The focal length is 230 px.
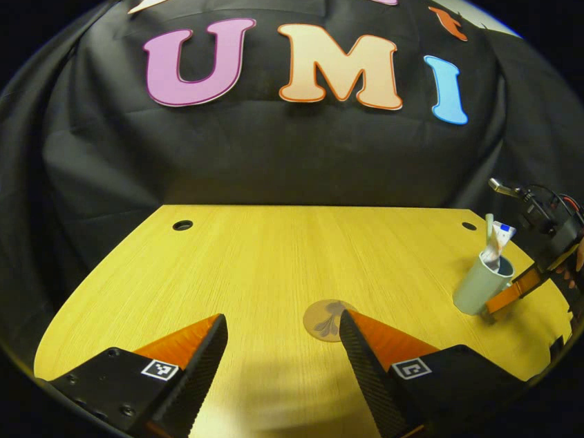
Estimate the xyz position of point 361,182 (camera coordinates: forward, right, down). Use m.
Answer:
(0.614, 0.203, -0.120)

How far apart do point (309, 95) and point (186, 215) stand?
0.478m

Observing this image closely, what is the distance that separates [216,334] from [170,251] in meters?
0.350

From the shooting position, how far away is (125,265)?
334 mm

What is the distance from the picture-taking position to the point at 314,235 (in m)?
0.480

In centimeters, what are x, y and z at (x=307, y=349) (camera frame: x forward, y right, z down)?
(22.2, 2.0, 17.8)

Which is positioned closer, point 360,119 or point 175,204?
point 360,119

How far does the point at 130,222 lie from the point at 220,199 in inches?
12.11

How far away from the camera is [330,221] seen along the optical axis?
545 mm

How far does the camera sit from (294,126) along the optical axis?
518mm

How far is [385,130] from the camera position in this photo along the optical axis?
53.1cm

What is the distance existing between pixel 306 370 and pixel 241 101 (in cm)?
60.8

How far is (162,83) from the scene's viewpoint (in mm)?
396

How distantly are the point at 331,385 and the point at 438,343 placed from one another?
0.162 metres

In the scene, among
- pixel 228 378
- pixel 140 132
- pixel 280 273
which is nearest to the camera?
pixel 228 378

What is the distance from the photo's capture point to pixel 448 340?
20.5 centimetres

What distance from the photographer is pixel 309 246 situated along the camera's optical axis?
17.33 inches

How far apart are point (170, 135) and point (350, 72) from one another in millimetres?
512

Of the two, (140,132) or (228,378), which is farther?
(140,132)

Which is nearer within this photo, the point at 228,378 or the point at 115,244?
the point at 228,378

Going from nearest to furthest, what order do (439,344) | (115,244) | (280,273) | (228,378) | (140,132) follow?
(228,378)
(439,344)
(280,273)
(140,132)
(115,244)

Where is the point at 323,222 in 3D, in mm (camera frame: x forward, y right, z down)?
(544, 79, 9)

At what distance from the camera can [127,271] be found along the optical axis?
0.320 meters
